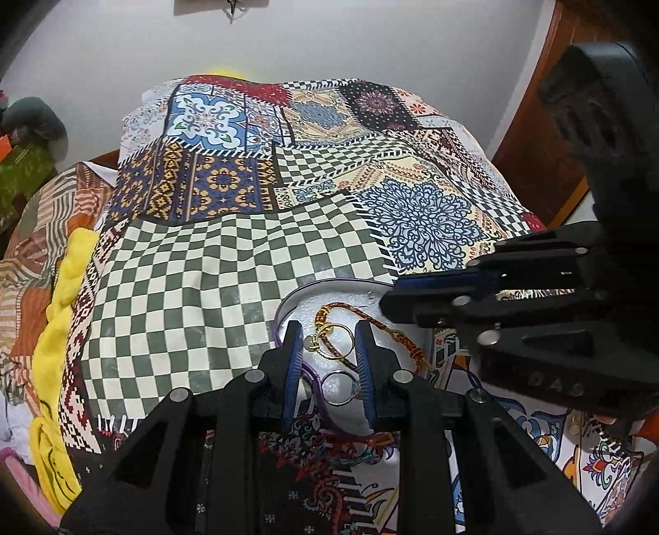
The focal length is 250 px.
How far back from the lens is point [206, 141]? A rough figure will do. Write numbers in words.

Twenty-nine centimetres.

Which would the camera see as farther away: point [257, 410] or point [477, 247]?

Point [477, 247].

Which of these is closer to the viewer: point [281, 71] or point [196, 283]?

Point [196, 283].

Give me the range from the camera to point [405, 98]. A rough figure will do. Write numbers in words.

Fifty-four centimetres.

I'd like the distance from the camera to point [525, 179]. A rough figure will do. Write numbers in words.

One hundred forty-four centimetres.

